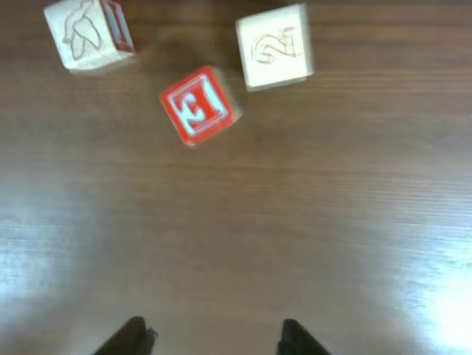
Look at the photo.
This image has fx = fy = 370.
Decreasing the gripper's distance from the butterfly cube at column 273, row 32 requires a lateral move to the right.
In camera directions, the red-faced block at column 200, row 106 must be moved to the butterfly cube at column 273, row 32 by 3.4 centimetres right, 3.1 centimetres up and 1.6 centimetres back.
